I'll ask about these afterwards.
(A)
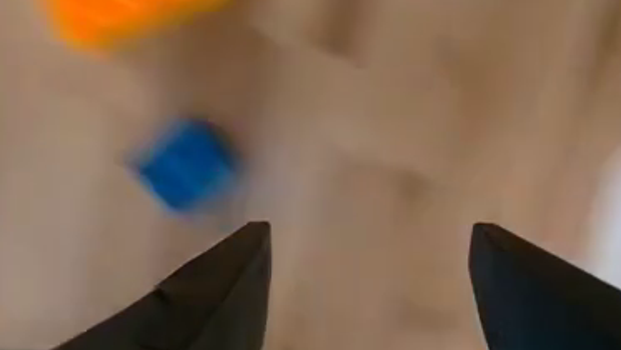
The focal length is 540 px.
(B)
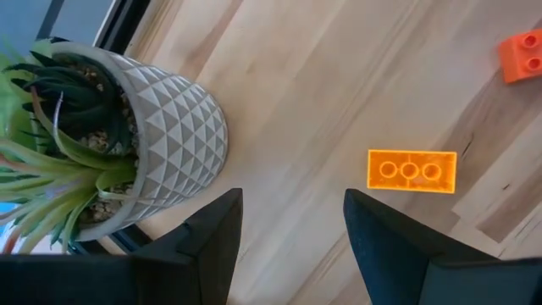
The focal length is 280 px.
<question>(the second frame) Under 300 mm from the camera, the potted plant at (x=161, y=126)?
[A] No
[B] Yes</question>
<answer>[B]</answer>
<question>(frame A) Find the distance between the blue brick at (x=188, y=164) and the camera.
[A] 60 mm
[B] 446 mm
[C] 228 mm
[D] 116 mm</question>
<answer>[C]</answer>
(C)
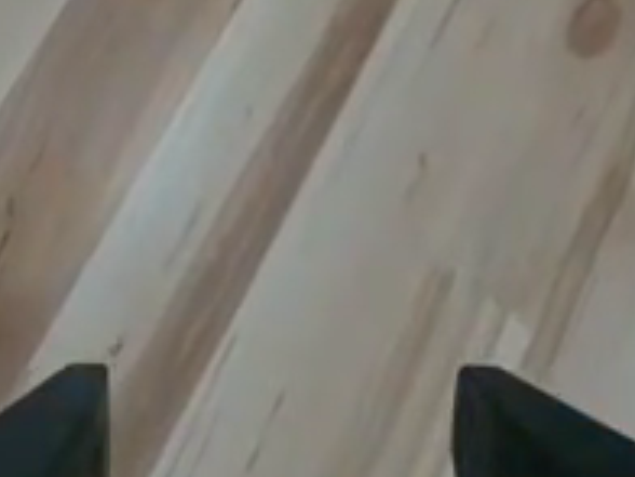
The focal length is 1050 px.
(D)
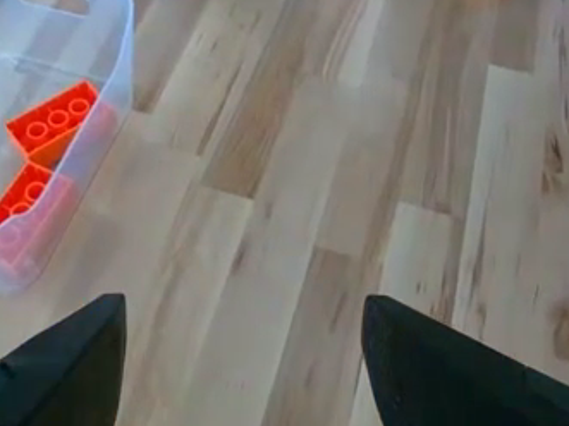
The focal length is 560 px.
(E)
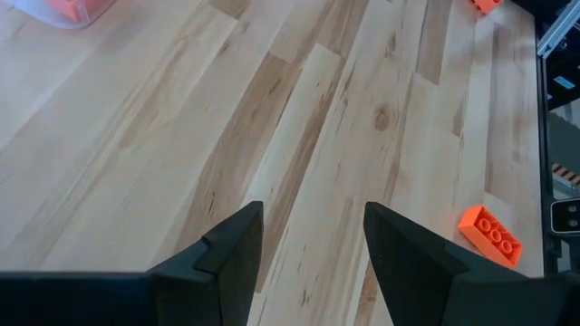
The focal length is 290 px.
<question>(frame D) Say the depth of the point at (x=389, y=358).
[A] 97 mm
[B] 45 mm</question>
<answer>[A]</answer>
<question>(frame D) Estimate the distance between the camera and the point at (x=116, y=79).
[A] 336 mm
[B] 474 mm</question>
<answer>[A]</answer>
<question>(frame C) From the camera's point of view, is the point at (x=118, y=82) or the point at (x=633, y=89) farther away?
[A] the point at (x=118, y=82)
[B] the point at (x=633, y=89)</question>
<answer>[B]</answer>
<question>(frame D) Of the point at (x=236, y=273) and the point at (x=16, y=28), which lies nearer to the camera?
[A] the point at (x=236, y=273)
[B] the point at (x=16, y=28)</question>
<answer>[A]</answer>
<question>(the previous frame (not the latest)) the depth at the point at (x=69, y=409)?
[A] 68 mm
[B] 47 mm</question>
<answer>[A]</answer>
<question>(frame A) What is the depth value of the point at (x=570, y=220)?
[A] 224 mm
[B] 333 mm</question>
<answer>[A]</answer>
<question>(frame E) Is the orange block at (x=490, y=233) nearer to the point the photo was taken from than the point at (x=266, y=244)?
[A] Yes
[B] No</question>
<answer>[B]</answer>
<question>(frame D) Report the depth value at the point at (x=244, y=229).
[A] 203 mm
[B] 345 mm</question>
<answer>[B]</answer>
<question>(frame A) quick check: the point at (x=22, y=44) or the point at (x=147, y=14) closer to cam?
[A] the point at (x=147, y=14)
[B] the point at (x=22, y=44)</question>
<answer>[A]</answer>
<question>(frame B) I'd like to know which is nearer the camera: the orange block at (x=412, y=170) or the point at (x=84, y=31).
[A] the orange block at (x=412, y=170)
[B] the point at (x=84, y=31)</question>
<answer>[A]</answer>
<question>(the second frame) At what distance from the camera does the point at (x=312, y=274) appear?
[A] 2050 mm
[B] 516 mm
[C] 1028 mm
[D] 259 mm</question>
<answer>[D]</answer>
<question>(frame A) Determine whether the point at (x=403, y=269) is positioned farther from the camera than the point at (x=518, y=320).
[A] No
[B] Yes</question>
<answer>[B]</answer>
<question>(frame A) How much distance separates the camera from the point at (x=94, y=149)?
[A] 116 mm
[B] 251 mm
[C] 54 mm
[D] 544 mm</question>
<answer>[B]</answer>
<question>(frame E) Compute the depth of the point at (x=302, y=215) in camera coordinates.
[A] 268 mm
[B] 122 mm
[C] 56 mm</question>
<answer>[A]</answer>
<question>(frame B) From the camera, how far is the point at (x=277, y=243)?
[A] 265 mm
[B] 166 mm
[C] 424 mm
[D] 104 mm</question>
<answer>[A]</answer>
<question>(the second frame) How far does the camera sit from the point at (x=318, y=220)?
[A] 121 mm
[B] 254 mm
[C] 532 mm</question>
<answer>[B]</answer>
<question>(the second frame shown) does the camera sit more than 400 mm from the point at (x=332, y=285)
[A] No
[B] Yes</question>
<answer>[A]</answer>
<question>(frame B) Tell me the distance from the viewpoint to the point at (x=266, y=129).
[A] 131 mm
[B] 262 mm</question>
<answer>[B]</answer>
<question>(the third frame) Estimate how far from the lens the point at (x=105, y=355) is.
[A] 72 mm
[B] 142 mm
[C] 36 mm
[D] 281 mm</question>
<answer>[D]</answer>
